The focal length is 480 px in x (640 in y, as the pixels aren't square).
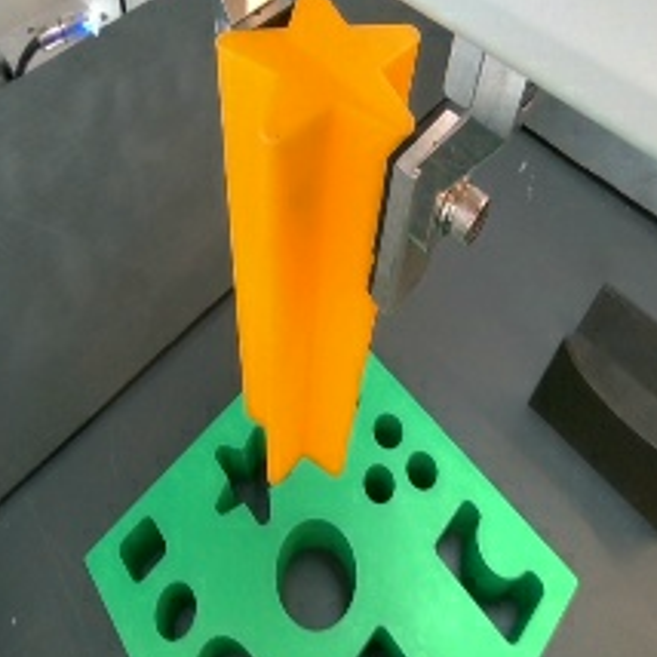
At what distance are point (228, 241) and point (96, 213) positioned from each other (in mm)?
122

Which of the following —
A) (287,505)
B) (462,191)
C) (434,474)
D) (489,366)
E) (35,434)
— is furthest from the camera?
(489,366)

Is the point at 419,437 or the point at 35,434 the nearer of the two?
the point at 419,437

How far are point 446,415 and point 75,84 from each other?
1.232 feet

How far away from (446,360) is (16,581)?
0.379 m

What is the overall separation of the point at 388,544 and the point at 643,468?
19.7 centimetres

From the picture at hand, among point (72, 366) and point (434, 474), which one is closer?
point (434, 474)

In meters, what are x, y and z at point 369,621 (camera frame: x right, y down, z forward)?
(0.026, 0.137, 0.305)

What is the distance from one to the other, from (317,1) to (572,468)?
1.211 ft

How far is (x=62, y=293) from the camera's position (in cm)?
38.5

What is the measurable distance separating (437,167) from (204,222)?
0.370 m

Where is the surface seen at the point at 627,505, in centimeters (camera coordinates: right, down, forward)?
(23.3, 10.3, 39.3)

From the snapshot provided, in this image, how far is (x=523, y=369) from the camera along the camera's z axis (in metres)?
0.444

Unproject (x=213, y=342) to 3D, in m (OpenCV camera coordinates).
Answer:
(-0.109, 0.010, 0.451)

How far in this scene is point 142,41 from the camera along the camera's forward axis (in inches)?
15.79

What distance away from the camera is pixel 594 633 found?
0.352 metres

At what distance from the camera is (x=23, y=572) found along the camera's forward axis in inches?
14.04

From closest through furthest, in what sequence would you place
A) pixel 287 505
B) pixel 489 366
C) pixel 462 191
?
pixel 462 191, pixel 287 505, pixel 489 366

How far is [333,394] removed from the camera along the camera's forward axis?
0.184 m

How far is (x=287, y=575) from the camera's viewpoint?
358 millimetres

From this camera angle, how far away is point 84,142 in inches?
15.11

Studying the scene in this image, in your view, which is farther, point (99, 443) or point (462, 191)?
point (99, 443)

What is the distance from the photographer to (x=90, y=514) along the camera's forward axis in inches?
14.87
